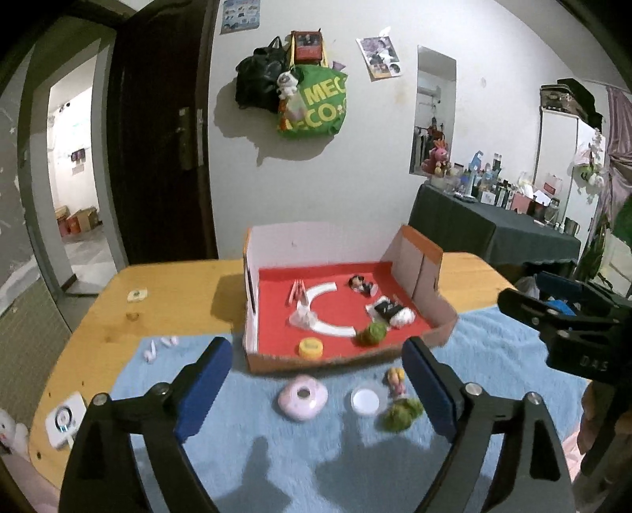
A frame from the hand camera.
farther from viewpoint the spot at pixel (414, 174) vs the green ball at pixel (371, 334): the spot at pixel (414, 174)
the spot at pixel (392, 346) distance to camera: 256 millimetres
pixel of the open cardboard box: (419, 261)
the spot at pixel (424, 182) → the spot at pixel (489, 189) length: 422 millimetres
